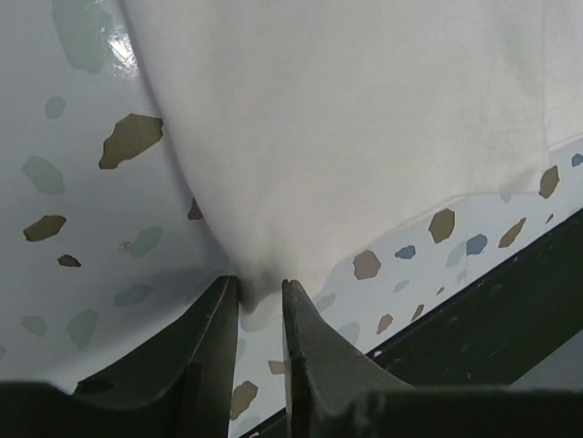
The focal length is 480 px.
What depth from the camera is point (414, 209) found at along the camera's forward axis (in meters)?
0.19

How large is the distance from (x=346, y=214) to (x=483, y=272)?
110 millimetres

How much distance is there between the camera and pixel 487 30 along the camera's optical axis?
165 mm

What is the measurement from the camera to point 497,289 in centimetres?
25.6

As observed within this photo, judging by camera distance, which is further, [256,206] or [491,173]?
[491,173]

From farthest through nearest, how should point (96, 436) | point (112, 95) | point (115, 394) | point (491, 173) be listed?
point (491, 173)
point (112, 95)
point (115, 394)
point (96, 436)

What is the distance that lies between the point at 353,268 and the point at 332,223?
29 millimetres

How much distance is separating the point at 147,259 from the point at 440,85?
0.11 m

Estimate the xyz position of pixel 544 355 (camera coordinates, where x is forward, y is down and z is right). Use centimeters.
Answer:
(32.4, 9.2, 16.9)

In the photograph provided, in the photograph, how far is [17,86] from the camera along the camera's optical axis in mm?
105

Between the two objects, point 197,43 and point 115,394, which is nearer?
point 115,394

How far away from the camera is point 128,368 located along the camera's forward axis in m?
0.08

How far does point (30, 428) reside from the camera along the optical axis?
3.2cm

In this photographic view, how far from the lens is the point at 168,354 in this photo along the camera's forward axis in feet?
0.28

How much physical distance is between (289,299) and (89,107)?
0.221 feet

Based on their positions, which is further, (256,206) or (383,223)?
(383,223)

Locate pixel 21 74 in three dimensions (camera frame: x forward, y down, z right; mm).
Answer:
(104, -32, -60)

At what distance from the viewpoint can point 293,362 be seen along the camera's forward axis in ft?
0.28

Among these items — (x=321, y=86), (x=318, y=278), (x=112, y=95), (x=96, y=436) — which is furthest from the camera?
(x=318, y=278)

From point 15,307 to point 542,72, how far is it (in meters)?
0.20

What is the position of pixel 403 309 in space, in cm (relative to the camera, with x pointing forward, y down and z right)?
(22.3, 4.1, 5.2)

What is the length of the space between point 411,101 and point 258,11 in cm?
6.4

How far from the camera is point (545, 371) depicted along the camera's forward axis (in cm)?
33.9
